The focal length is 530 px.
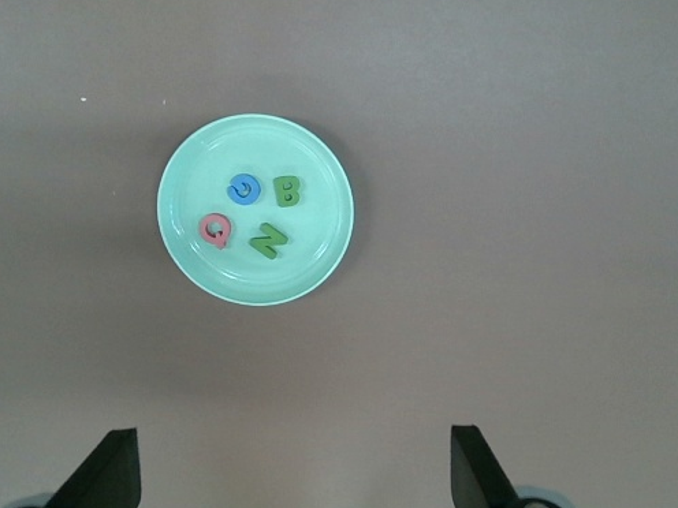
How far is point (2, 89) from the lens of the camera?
0.518 meters

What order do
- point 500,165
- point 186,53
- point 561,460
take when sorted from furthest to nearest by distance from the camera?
point 561,460
point 500,165
point 186,53

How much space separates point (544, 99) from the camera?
0.525 m

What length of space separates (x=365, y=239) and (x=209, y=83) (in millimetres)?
224

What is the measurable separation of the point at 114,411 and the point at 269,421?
0.186 meters

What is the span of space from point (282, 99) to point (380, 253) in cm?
19.0

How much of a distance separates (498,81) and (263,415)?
0.451 metres

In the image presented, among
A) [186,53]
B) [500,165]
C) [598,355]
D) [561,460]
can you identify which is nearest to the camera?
[186,53]

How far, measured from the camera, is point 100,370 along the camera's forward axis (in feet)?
2.001

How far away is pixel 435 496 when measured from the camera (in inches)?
26.05

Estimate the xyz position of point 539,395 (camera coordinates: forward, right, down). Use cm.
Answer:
(62.1, 23.3, 16.5)

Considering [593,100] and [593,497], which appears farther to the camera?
[593,497]

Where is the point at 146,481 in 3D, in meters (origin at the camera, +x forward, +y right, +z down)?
(0.654, -0.238, 0.282)

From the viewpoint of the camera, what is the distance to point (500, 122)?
531 millimetres

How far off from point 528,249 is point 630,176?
0.126 m

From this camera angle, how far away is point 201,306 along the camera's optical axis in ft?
1.926

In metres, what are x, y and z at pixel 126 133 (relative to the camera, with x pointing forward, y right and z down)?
(0.532, -0.217, -0.124)

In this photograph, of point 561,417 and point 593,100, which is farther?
point 561,417

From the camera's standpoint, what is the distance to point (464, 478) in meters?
0.133

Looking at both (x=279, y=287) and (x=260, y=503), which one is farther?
(x=260, y=503)

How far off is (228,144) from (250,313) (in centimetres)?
18.7

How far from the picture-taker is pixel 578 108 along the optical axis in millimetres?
527

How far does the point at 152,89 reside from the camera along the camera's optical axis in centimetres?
52.0
